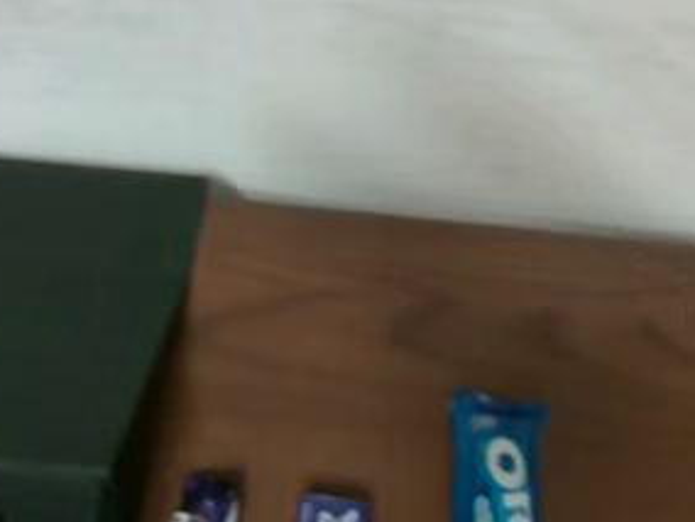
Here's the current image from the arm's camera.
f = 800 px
Input: Can you tell how far pixel (414, 383) is from the camera? In centimetres, please. Reply in plain English.
Output: Pixel (414, 383) appears at a camera distance of 50.2 cm.
Input: Kindly provide the distance between pixel (532, 498) and pixel (568, 498). In centimetres, please. Reply in plain English.
Output: Between pixel (532, 498) and pixel (568, 498), the distance is 4.8 cm.
Input: Measure the straight-line distance from pixel (510, 376) to pixel (126, 192). In centimetres, please. Reply in plain English.
Output: The 3D distance between pixel (510, 376) and pixel (126, 192) comes to 29.5 cm.
